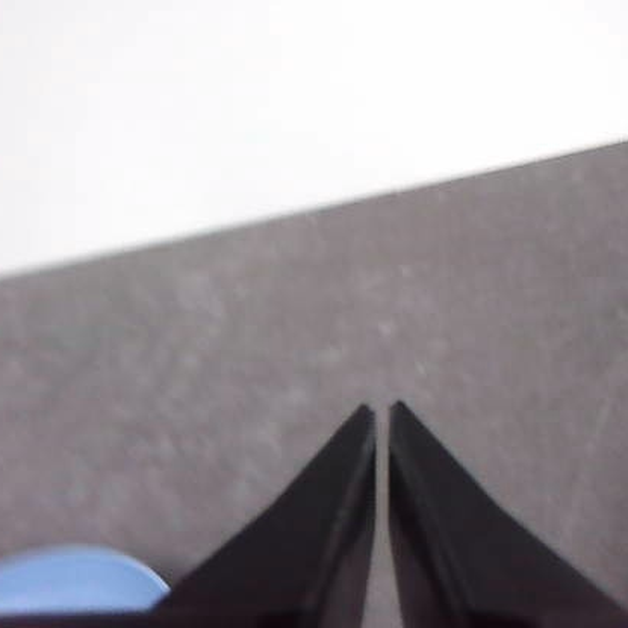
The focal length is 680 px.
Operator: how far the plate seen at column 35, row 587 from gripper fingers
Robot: 30.8 cm.
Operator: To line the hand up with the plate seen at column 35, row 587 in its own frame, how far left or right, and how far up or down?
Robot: Left 17.2 cm and down 20.3 cm.
